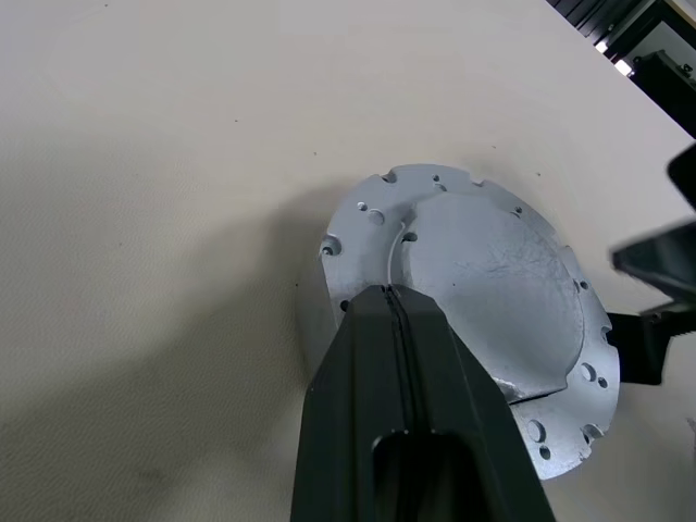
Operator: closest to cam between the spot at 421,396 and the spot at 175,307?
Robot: The spot at 421,396.
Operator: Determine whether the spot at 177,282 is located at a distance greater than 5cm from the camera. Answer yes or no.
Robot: Yes.
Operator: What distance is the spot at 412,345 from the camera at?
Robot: Approx. 6.9cm.
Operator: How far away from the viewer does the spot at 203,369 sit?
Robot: Approx. 11.2cm.
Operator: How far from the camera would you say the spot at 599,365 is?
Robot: Approx. 12.5cm.
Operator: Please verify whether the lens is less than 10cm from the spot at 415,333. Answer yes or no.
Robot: Yes.
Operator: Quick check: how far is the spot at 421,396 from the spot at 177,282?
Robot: Approx. 8.4cm.
